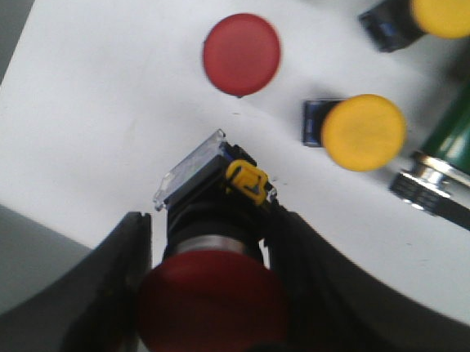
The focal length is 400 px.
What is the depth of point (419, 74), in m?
0.259
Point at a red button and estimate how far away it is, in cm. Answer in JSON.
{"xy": [242, 51], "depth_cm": 19.2}
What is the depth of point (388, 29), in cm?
22.5
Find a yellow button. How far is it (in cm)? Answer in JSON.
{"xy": [364, 131], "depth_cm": 19.6}
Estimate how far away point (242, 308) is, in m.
0.096
